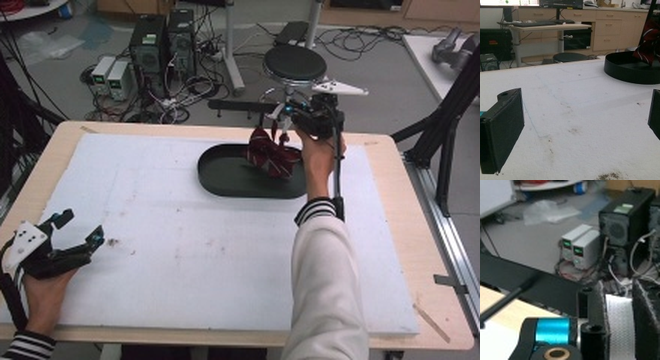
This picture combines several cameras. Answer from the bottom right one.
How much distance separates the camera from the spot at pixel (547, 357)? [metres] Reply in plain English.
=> Around 0.07 meters.
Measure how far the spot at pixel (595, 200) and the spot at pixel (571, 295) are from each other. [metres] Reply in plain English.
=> I get 2.63 meters.
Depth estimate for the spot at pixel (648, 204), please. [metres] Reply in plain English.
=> Roughly 1.60 meters.
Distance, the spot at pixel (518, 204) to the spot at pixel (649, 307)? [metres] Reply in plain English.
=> It comes to 2.89 meters.
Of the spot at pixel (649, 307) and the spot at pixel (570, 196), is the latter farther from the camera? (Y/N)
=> Y
